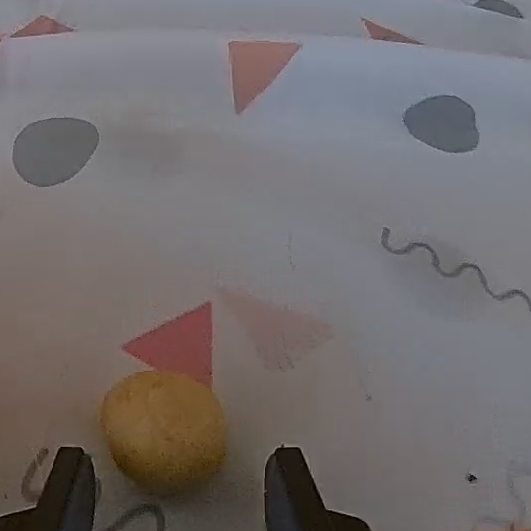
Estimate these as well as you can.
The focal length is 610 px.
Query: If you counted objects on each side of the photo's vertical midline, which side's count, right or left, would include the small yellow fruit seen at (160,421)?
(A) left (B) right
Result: (A) left
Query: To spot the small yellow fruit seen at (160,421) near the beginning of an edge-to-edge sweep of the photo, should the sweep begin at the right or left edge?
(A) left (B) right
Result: (A) left
